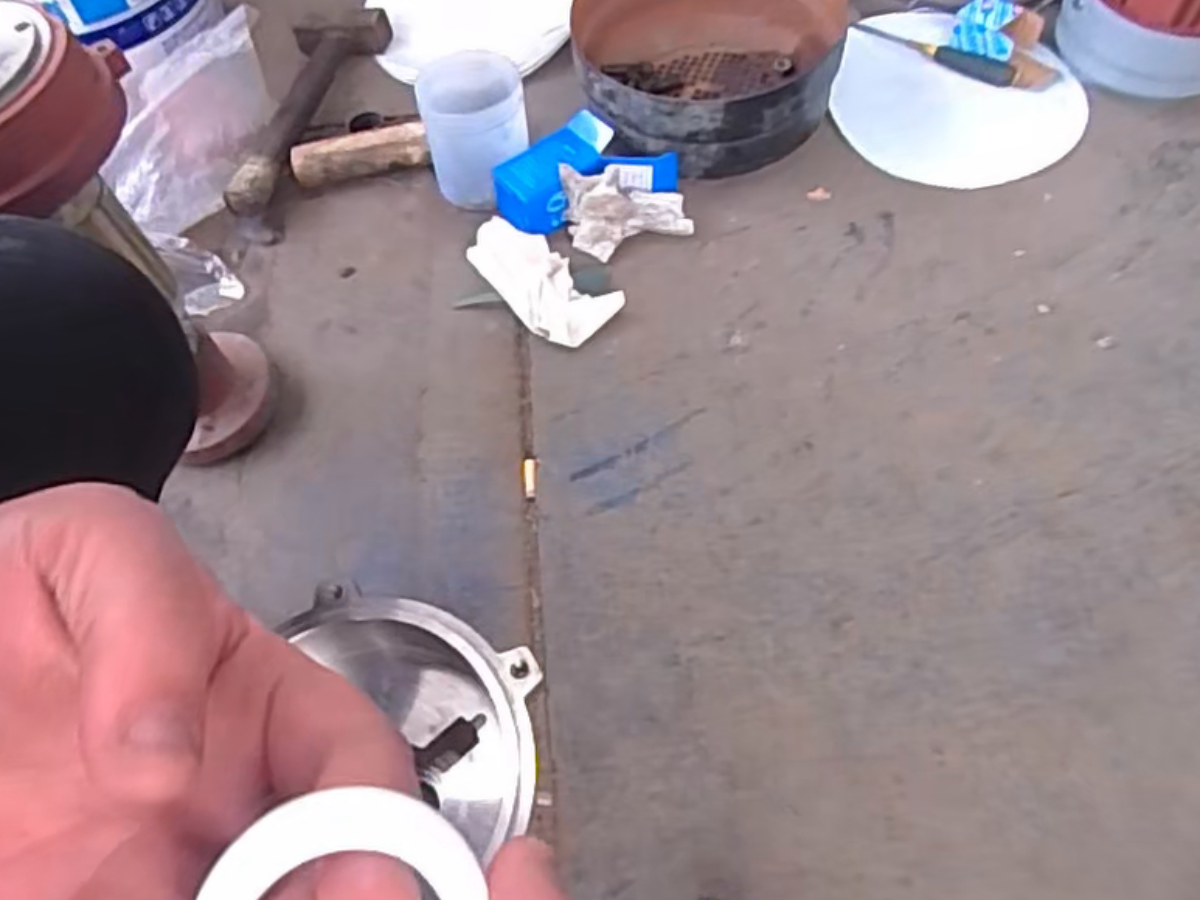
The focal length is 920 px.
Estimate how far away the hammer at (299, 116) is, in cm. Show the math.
Edge pixels: (368, 10), (229, 209)
Physical span across the view ≈ 25.3 cm
Span in pixels = sqrt((368 - 229)^2 + (209 - 10)^2) = 243 px
Depth = focal length * physical span / span in pixels = 920 * 25.3 / 243 = 95.8 cm
